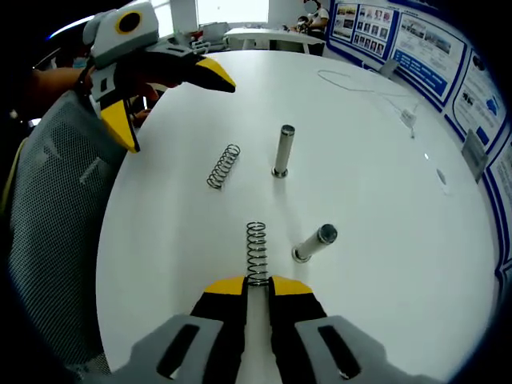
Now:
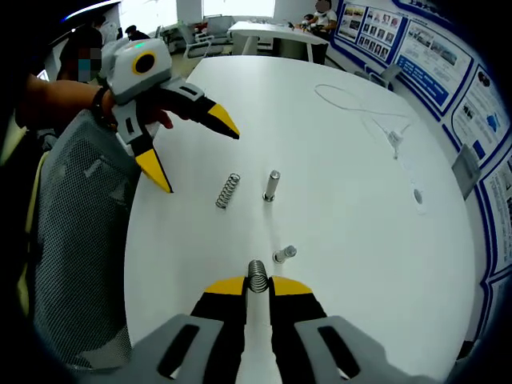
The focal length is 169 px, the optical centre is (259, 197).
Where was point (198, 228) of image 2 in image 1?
[184, 216]
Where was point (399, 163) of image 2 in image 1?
[416, 142]
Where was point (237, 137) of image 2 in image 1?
[232, 90]
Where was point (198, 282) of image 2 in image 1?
[182, 291]
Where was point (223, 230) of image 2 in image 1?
[218, 217]
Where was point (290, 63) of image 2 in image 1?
[288, 55]
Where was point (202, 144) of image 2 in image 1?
[195, 122]
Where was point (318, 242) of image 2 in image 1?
[351, 227]
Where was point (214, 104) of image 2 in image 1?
[203, 58]
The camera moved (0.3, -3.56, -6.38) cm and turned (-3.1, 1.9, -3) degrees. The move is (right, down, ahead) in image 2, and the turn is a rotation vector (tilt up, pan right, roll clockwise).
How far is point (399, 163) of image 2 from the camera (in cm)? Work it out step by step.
In image 1: (416, 142)
Lens distortion: too large to triangulate
Estimated depth ≈ 31.6 cm
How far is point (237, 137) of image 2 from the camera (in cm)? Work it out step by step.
In image 1: (232, 90)
Lens distortion: too large to triangulate
Estimated depth ≈ 18.8 cm
